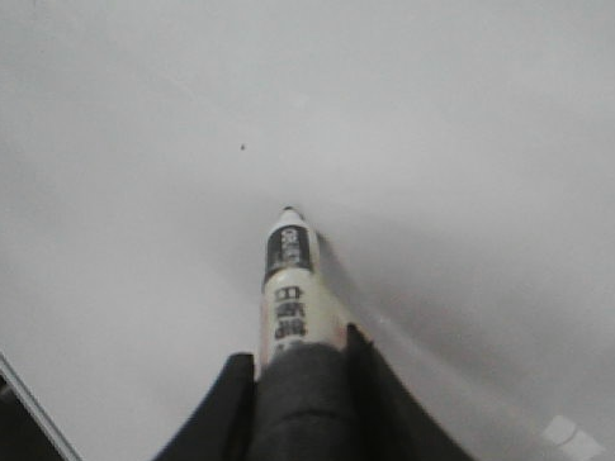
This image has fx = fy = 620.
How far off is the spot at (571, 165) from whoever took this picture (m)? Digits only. 0.148
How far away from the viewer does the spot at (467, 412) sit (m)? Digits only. 0.183
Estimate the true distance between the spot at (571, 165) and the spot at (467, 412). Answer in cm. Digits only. 7.8
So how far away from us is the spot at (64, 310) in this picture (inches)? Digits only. 13.0
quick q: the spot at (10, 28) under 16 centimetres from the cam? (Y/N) N
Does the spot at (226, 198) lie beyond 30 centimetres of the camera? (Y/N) N
